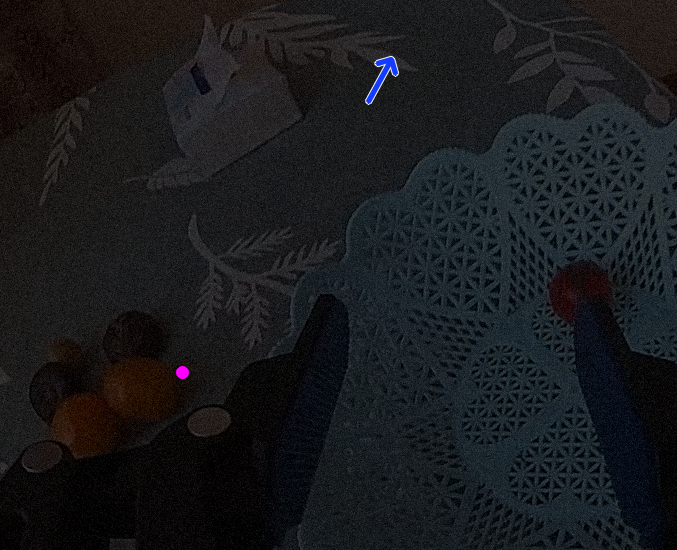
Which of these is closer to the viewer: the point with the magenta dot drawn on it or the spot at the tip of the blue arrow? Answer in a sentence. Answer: The point with the magenta dot drawn on it is closer.
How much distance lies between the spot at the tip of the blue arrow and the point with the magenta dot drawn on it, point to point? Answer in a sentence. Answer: I'd say 29.3 cm.
